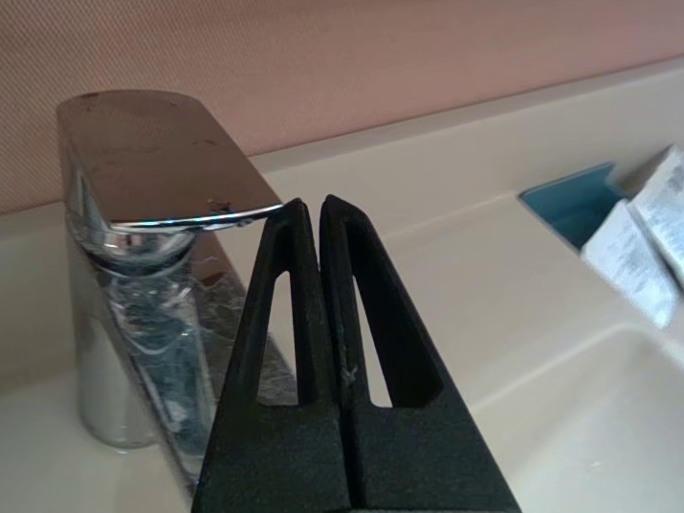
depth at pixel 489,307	38.0 centimeters
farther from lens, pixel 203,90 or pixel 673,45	pixel 673,45
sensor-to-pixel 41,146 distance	22.6 centimeters
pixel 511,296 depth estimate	38.9 centimeters
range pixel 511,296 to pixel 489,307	1.9 centimeters
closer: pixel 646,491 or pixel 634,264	pixel 646,491
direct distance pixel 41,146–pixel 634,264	39.9 centimeters
